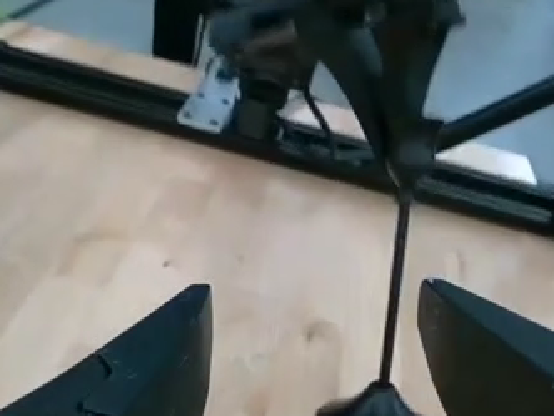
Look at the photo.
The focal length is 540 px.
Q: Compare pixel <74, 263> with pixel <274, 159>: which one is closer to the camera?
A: Of pixel <74, 263> and pixel <274, 159>, nearest the camera position is pixel <74, 263>.
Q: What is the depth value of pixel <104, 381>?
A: The distance from the camera to pixel <104, 381> is 2.6 inches.
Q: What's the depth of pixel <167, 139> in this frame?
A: The z-distance from the camera to pixel <167, 139> is 23.6 inches.
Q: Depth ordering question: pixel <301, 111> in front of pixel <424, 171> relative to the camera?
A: no
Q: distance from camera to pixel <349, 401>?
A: Pixel <349, 401> appears at a camera distance of 11.1 inches.
